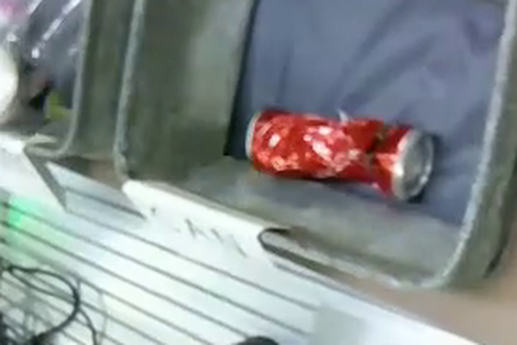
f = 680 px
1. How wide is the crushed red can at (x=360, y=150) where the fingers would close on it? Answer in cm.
4.3 cm
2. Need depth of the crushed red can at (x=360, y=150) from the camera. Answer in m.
0.457 m
